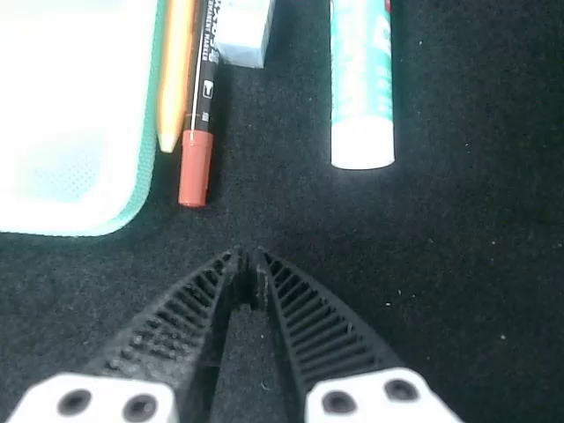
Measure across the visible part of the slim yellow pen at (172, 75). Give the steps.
Physical span ≈ 1.1 cm
Opposite edges: (160, 74), (190, 77)
Span in the image = √((190 − 160)² + (77 − 74)²) = 30 px
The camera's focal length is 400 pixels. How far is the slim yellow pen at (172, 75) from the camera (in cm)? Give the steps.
Distance from the camera = focal length × physical span ÷ span in the image = 400 × 1.1 ÷ 30 = 14.7 cm
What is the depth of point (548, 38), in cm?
15.0
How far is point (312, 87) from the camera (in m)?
0.154
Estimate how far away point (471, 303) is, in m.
0.149
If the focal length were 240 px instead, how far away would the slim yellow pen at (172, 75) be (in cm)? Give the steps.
Distance from the camera = focal length × physical span ÷ span in the image = 240 × 1.1 ÷ 30 = 8.8 cm
